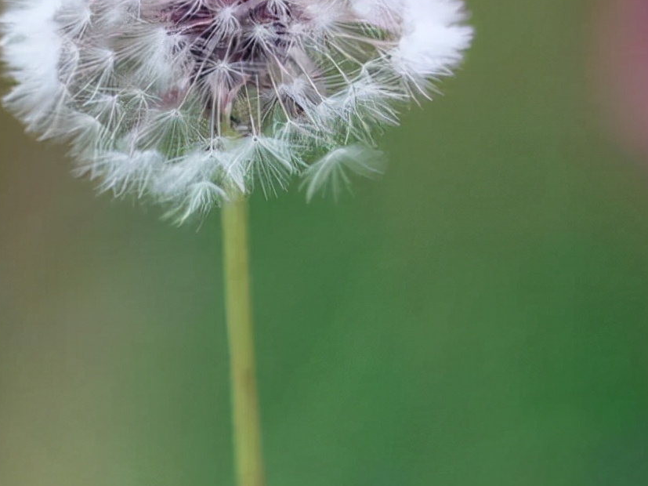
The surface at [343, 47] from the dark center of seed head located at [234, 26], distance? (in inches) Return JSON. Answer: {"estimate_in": 0.4}
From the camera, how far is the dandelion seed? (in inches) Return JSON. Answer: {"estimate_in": 3.2}
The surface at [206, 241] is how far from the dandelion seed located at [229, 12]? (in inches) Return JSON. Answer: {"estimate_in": 0.9}
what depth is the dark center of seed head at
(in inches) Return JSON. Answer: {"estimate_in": 3.2}
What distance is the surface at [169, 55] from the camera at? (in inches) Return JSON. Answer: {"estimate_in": 3.3}
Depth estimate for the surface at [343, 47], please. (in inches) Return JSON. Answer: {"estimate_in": 3.3}
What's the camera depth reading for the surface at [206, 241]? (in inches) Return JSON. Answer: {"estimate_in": 3.4}
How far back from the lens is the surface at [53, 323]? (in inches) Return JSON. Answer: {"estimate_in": 3.5}
